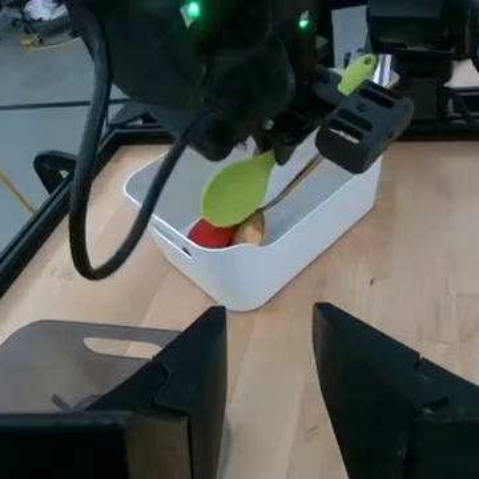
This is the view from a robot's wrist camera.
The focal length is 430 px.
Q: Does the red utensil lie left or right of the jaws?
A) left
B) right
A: A
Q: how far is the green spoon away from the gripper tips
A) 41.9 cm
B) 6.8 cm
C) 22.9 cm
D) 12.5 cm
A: C
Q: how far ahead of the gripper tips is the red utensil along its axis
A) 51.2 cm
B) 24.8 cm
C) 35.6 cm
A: B
